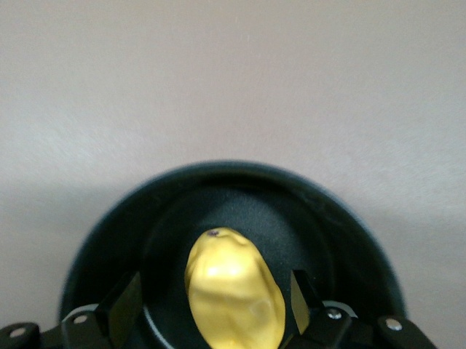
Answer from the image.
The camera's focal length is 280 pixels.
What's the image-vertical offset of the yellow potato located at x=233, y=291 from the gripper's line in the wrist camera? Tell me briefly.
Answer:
Approximately 1.0 centimetres down.
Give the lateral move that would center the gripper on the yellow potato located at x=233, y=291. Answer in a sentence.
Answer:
My estimate is 1.0 centimetres to the right.
